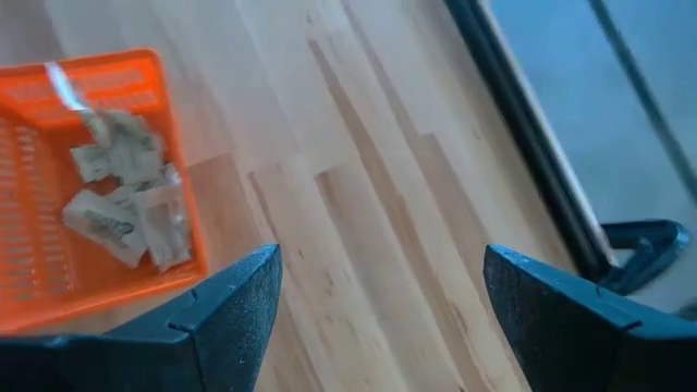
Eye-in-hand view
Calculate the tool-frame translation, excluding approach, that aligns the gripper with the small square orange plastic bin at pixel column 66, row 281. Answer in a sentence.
Adjust 20.8 cm left and 8.3 cm down.
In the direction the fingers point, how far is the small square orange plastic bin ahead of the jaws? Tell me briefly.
Roughly 10.9 cm.
